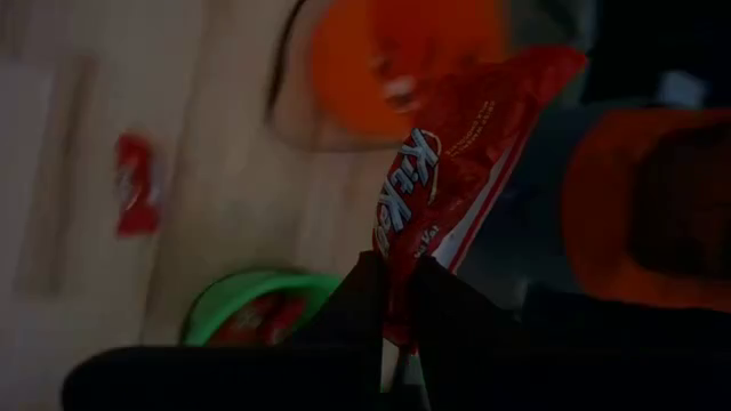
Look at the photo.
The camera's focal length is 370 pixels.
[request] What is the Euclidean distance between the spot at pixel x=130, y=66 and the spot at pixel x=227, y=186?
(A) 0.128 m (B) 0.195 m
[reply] A
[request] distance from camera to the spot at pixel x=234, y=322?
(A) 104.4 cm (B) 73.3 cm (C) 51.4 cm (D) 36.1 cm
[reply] D
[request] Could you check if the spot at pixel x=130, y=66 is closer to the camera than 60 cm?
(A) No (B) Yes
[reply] B
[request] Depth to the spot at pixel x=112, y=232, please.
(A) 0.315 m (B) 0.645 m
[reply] A
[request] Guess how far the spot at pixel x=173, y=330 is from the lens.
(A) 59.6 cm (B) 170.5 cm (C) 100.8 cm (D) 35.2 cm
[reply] D
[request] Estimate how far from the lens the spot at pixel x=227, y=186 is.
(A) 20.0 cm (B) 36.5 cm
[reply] B
